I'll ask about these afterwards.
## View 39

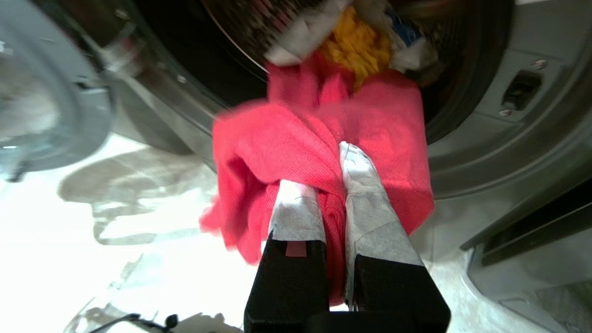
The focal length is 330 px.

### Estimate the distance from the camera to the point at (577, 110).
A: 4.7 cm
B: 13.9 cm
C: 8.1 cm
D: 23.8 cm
D

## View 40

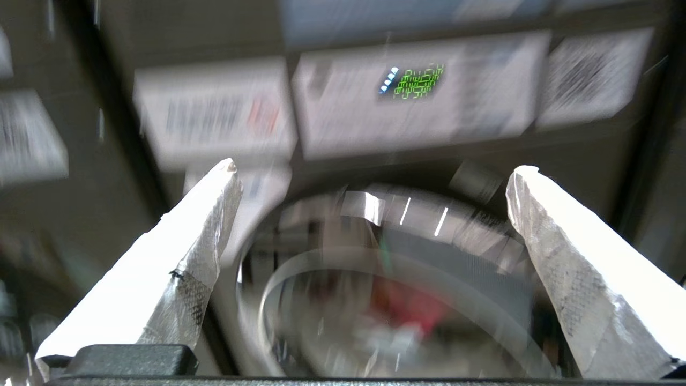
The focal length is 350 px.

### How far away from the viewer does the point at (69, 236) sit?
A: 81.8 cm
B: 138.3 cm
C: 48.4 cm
C

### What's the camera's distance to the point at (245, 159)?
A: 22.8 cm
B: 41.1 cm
B

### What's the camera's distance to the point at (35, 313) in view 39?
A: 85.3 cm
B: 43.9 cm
A

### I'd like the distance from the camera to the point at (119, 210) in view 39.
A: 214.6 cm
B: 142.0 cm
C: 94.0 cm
C

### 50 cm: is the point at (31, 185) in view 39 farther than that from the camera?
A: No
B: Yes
B

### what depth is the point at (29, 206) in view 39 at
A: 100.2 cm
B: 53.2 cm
A

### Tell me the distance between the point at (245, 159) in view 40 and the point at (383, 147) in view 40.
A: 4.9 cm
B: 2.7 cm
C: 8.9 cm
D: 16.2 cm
D

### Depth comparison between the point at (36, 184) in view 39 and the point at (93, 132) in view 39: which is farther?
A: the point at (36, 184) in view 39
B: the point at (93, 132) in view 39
A

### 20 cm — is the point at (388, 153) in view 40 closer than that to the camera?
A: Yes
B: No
B

